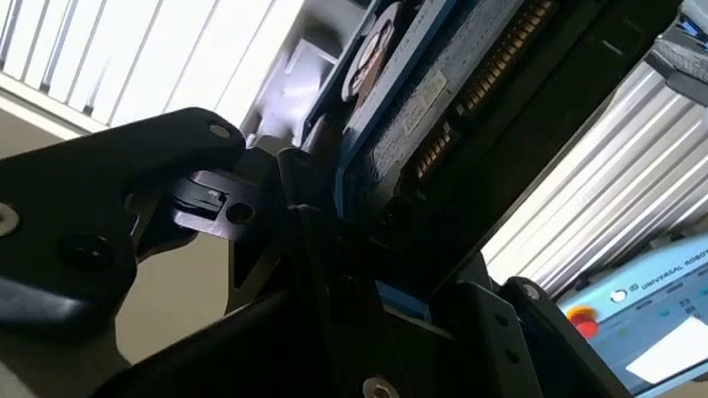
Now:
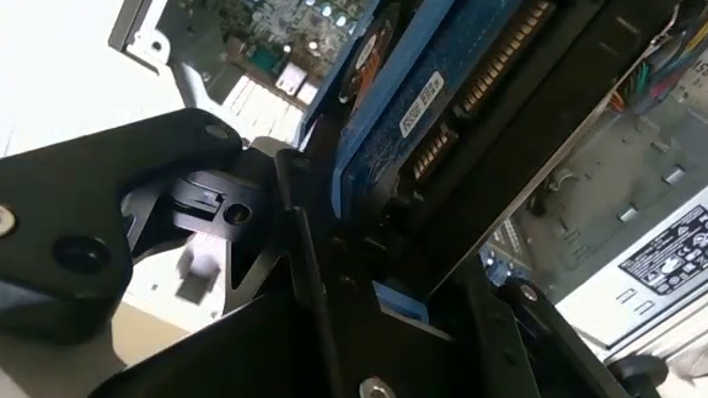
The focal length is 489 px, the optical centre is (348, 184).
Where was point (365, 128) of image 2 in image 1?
moved
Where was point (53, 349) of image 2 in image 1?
on the gripper
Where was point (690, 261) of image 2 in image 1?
out of view
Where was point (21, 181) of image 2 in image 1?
on the gripper
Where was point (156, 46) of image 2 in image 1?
out of view
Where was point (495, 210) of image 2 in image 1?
on the gripper
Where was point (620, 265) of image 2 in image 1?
out of view
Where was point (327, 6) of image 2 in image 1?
out of view
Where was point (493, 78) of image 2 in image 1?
moved
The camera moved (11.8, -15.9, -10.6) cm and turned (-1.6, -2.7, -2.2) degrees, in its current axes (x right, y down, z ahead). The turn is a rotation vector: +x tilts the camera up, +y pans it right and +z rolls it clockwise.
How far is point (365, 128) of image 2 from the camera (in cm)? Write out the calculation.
Match in image 1: it moved, so can't triangulate
Depth ~ 12.5 cm
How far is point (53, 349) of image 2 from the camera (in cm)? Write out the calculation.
Match in image 1: it moves with the camera, so can't triangulate
Depth ~ 6.3 cm
